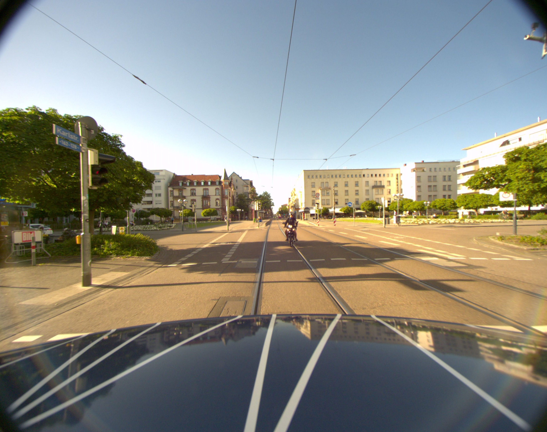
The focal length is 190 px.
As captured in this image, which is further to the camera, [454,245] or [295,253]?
[454,245]

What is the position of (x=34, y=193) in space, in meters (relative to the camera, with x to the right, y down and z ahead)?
(-9.59, -0.98, 7.67)

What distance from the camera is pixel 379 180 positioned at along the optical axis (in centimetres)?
7228

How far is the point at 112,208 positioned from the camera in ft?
31.2

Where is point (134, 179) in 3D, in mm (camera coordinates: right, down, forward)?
(-7138, -1981, 9771)

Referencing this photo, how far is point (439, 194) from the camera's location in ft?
212

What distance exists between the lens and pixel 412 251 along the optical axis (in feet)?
26.5

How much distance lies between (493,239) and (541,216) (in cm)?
2930

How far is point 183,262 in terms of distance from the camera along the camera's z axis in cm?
762

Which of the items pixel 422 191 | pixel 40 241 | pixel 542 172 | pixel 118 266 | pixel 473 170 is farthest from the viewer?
pixel 422 191

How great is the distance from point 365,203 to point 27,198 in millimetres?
70673

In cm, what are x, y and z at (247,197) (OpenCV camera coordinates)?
(-1052, -798, 7511)

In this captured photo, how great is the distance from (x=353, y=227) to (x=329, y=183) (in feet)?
176

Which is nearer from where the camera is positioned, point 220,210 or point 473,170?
point 473,170

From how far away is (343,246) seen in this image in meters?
9.88

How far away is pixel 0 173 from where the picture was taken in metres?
5.96

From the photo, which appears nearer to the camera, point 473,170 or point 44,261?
point 44,261

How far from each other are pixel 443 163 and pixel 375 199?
23.4m

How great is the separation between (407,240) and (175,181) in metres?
80.2

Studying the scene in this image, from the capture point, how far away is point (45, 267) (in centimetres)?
654

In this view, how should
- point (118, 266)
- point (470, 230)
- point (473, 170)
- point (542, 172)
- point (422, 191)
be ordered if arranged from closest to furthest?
point (118, 266), point (542, 172), point (470, 230), point (473, 170), point (422, 191)

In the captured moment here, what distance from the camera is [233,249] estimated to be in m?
10.0

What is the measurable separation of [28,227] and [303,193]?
226 ft
